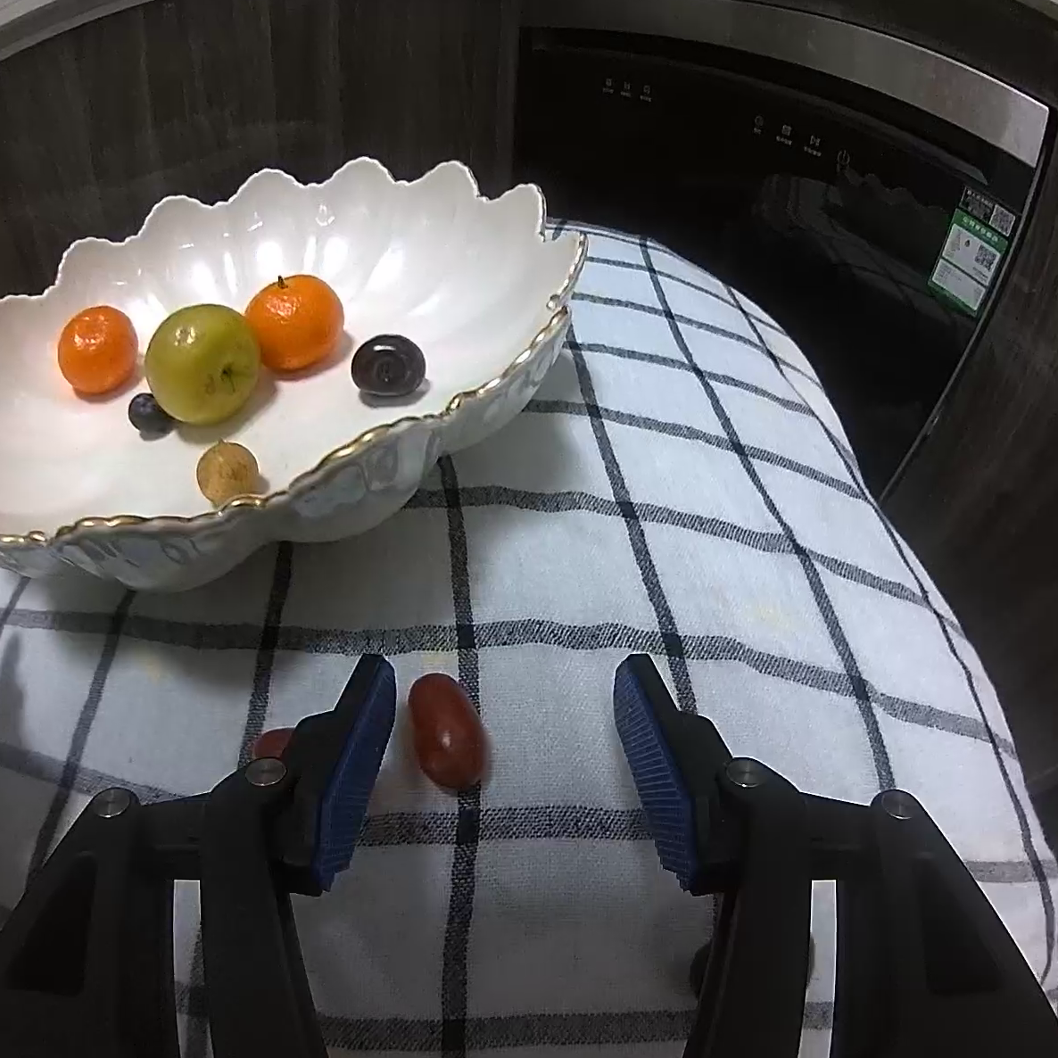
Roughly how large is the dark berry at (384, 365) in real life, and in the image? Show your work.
Real size: about 2.9 cm
Endpoints: (351, 365), (425, 365)
Apparent size = 425 - 351 = 74 px
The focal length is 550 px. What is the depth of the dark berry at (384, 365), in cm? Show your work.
Distance = focal length * real size / apparent size = 550 * 2.9 / 74 = 21.6 cm
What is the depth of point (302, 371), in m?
0.23
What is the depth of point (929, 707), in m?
0.12
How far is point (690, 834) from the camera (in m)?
0.06
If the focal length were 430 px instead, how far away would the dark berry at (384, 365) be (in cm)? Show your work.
Distance = focal length * real size / apparent size = 430 * 2.9 / 74 = 16.9 cm
